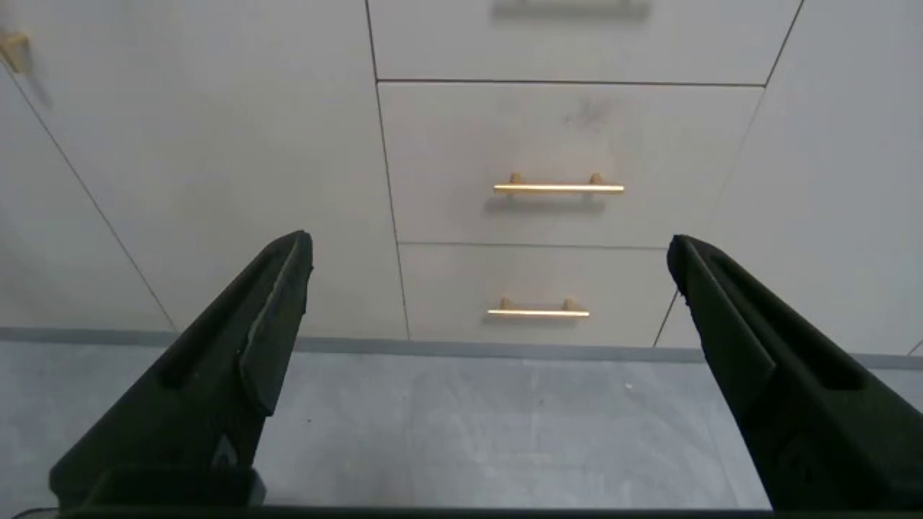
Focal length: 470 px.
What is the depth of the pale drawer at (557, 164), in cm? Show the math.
Real span: about 41.1 cm
Edges: (390, 163), (732, 166)
Apparent span = sqrt((732 - 390)^2 + (166 - 163)^2) = 342 px
Depth = focal length * real span / apparent span = 470 * 41.1 / 342 = 56.5 cm
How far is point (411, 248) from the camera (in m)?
0.665
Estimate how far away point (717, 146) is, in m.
0.543
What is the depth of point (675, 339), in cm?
79.5
